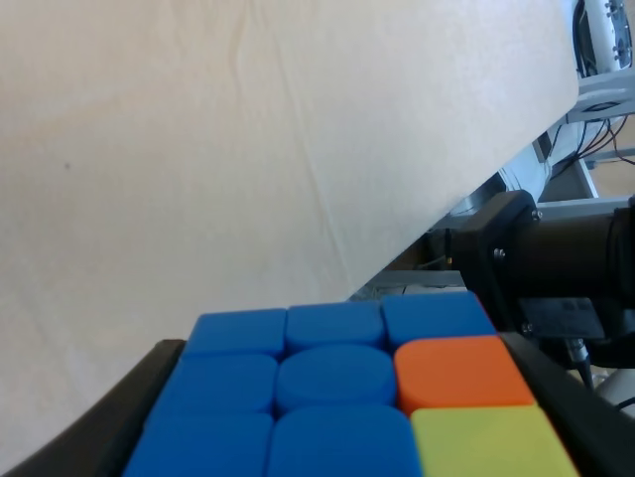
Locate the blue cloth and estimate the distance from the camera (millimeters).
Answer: The camera can't see the blue cloth from here.
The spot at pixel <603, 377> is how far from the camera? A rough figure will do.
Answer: 538 mm
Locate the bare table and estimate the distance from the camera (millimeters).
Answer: <249, 149>, 409 mm
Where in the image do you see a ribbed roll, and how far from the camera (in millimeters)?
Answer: No ribbed roll in view, so I can't say.
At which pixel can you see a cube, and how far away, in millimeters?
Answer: <337, 389>, 86 mm
